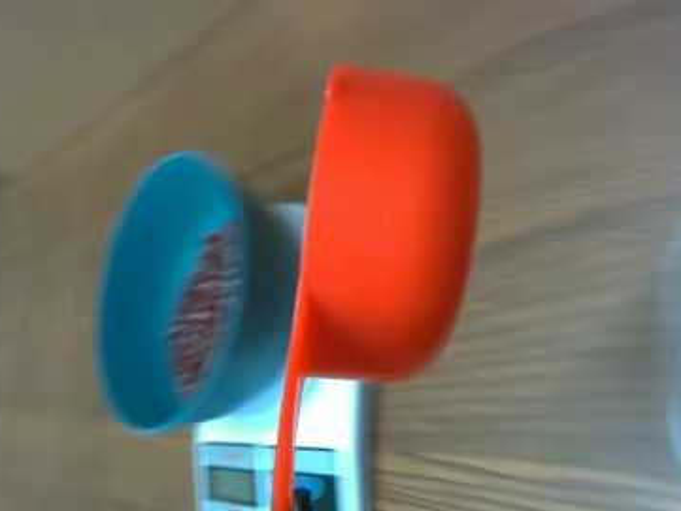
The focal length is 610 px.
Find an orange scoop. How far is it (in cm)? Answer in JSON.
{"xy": [393, 195], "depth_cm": 9.9}
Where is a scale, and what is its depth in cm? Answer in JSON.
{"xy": [234, 440], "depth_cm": 41.8}
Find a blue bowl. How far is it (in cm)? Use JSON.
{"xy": [187, 200], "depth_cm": 40.7}
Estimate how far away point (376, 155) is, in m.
0.099
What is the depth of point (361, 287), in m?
0.100
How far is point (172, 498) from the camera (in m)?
0.505
